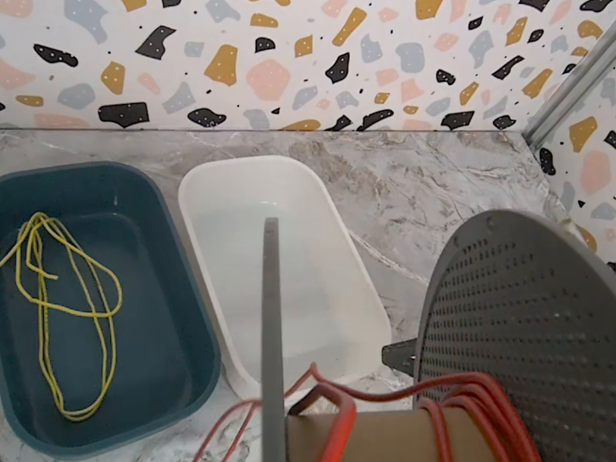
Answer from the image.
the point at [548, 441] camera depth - 12 centimeters
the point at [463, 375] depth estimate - 16 centimeters
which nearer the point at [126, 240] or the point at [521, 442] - the point at [521, 442]
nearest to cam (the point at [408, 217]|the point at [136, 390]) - the point at [136, 390]
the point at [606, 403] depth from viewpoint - 10 centimeters
